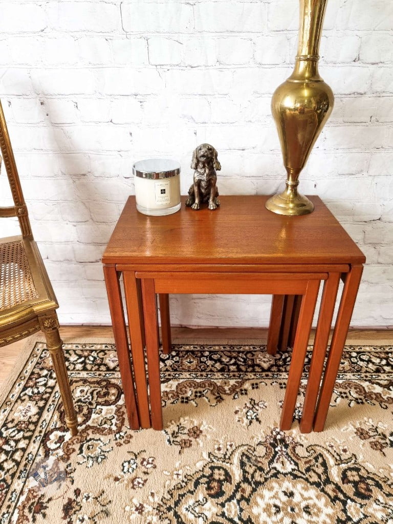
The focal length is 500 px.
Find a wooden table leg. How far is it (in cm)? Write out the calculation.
Pixel: (337, 344)
Endpoints: (317, 430), (356, 266)
Size in pixels = √((356 − 317)² + (430 − 266)²) = 169 px
Real size ≈ 34.3 cm
Depth = focal length × real size / size in pixels = 500 × 34.3 / 169 = 101.5 cm
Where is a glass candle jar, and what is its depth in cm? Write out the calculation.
Pixel: (157, 186)
Endpoints: (154, 158), (159, 214)
Size in pixels = √((159 − 154)² + (214 − 158)²) = 56 px
Real size ≈ 12.0 cm
Depth = focal length × real size / size in pixels = 500 × 12.0 / 56 = 107.1 cm
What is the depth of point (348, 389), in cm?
126.3
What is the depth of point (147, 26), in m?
1.097
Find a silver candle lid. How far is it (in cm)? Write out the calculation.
Pixel: (156, 169)
Endpoints: (132, 169), (179, 168)
Size in pixels = √((179 − 132)² + (169 − 168)²) = 47 px
Real size ≈ 10.0 cm
Depth = focal length × real size / size in pixels = 500 × 10.0 / 47 = 106.4 cm
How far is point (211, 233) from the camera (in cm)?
102.5
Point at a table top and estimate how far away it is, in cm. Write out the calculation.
Pixel: (230, 235)
Endpoints: (112, 235), (349, 237)
Size in pixels = √((349 − 112)² + (237 − 235)²) = 237 px
Real size ≈ 47.3 cm
Depth = focal length × real size / size in pixels = 500 × 47.3 / 237 = 99.8 cm
